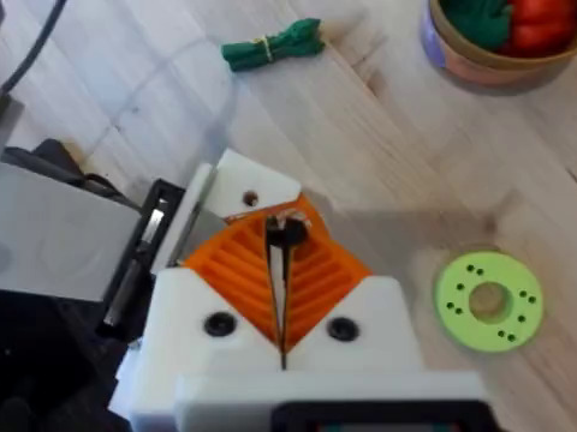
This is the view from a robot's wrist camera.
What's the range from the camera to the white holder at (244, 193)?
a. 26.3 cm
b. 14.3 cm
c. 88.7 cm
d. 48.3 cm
a. 26.3 cm
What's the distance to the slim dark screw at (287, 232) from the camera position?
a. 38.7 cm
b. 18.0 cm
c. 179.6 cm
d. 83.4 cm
b. 18.0 cm
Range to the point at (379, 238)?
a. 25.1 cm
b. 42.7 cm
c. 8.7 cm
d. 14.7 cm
b. 42.7 cm
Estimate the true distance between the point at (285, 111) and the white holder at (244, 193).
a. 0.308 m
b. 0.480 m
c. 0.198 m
c. 0.198 m
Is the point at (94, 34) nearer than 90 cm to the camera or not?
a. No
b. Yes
b. Yes
